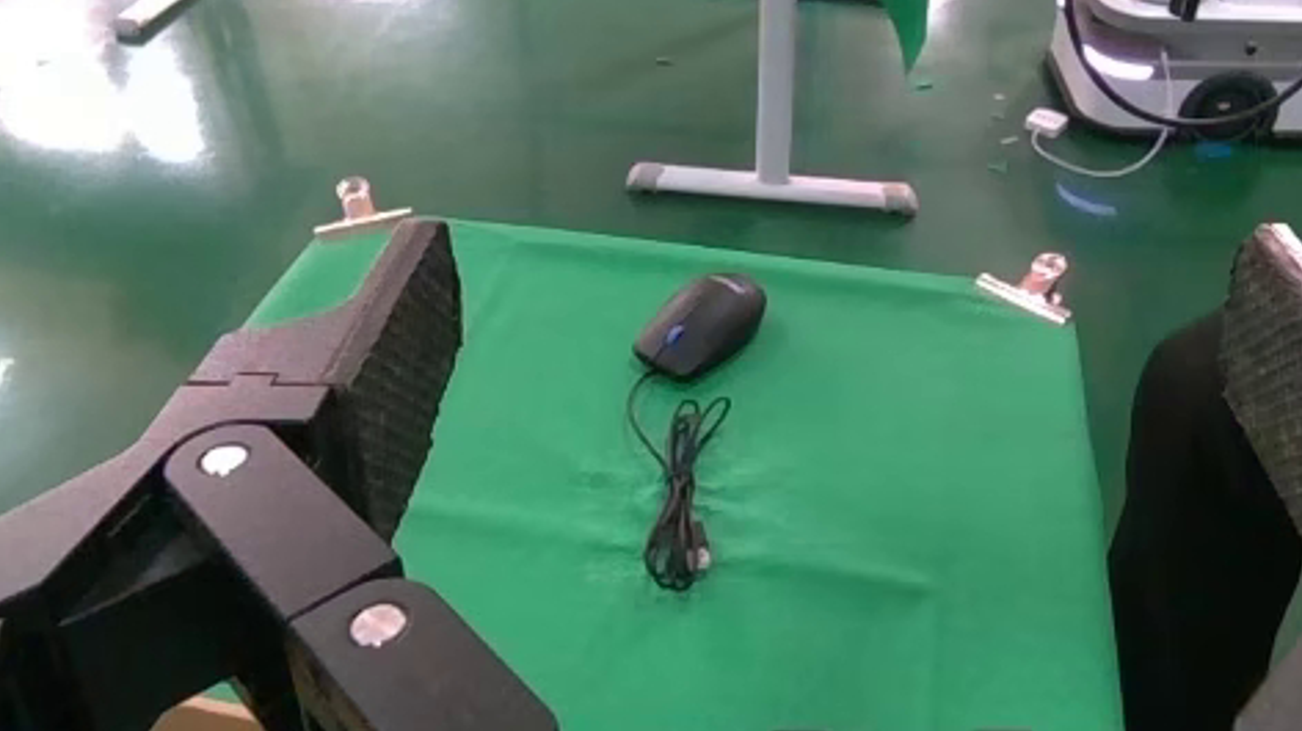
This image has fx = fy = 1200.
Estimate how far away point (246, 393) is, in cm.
11.7
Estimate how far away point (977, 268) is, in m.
1.846
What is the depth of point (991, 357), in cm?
79.8
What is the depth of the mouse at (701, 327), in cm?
81.8
